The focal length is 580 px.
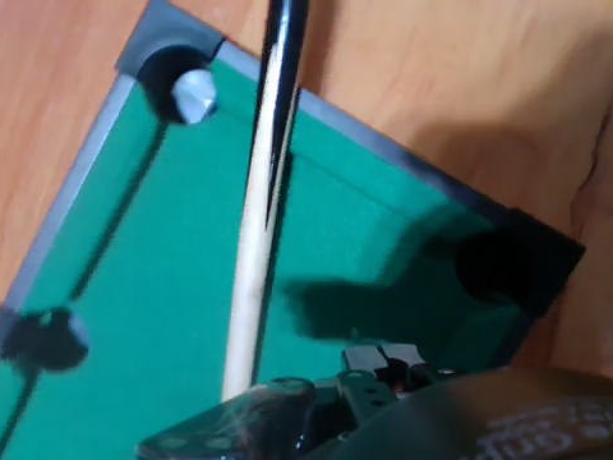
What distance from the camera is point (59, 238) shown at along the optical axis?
28.3 centimetres

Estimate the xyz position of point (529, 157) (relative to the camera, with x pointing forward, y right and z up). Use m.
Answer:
(0.345, 0.130, 0.042)

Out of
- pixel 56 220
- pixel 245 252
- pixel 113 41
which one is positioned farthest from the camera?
pixel 113 41

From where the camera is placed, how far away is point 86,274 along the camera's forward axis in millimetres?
290

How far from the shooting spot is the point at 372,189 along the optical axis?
27.9cm

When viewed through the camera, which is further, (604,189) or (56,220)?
(604,189)

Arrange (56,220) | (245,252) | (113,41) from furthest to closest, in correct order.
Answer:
1. (113,41)
2. (56,220)
3. (245,252)

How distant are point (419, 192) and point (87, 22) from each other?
0.218 metres

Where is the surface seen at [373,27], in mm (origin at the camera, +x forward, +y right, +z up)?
(338, 39, 117)

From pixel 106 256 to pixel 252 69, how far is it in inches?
4.68

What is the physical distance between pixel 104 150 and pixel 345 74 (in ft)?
0.480

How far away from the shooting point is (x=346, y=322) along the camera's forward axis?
0.298 meters

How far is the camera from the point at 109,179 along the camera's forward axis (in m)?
0.279

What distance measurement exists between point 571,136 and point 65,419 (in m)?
0.323

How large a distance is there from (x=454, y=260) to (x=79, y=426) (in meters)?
0.213

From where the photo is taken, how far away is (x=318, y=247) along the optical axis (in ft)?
0.964

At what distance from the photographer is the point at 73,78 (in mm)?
339

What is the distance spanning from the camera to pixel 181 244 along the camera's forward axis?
0.293m

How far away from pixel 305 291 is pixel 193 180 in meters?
0.080

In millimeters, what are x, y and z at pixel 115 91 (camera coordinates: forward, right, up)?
(271, -90, 66)

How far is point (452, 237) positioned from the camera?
290 millimetres

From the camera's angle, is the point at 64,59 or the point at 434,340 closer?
the point at 434,340

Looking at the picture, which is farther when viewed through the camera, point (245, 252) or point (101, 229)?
point (101, 229)
